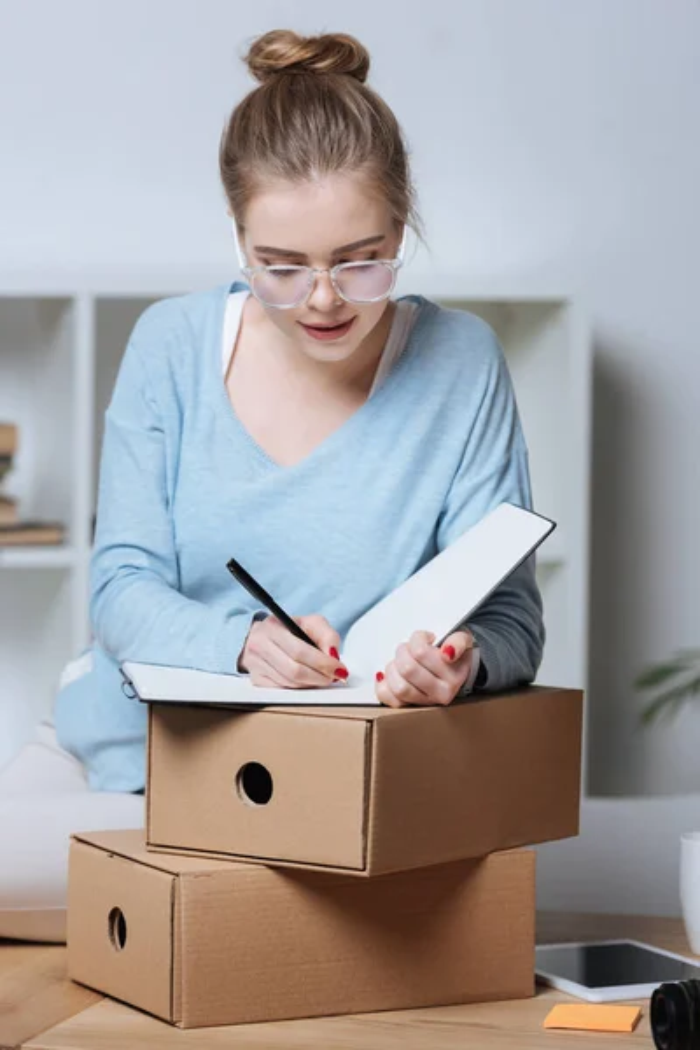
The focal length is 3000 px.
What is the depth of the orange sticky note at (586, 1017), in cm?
250.3
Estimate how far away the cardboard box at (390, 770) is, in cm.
252.4
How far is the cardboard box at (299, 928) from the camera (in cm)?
254.5
